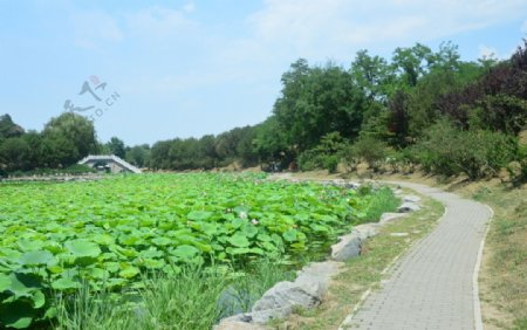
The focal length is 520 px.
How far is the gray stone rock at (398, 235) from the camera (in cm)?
1010.2
